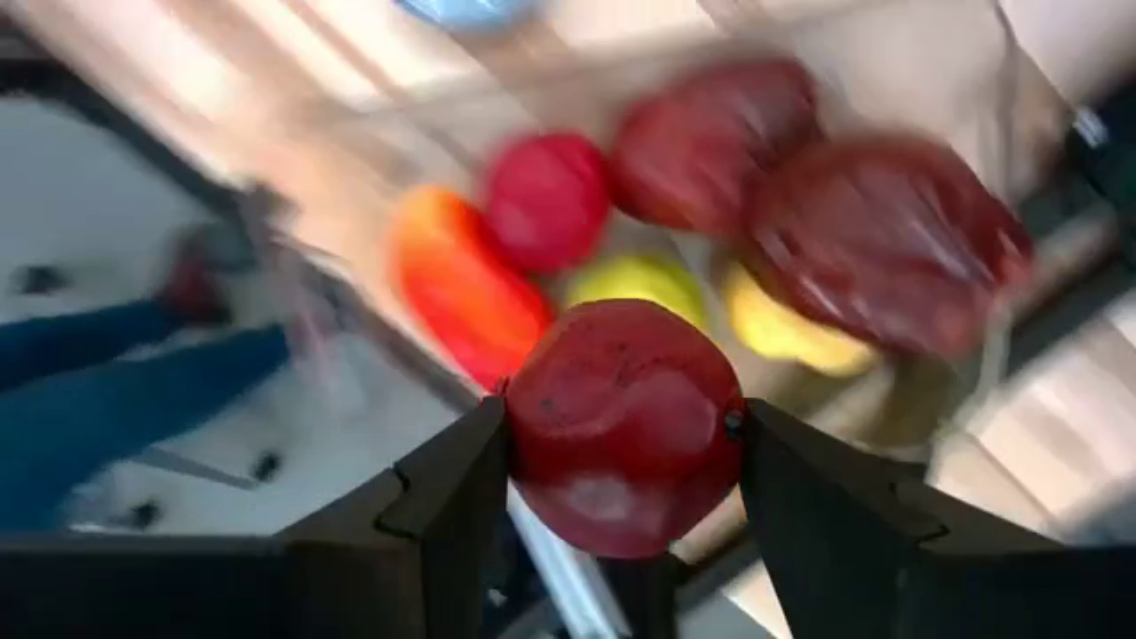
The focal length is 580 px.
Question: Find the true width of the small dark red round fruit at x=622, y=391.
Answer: Just about 4.3 cm.

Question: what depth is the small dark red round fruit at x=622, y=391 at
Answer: The camera is 9.6 cm from the small dark red round fruit at x=622, y=391.

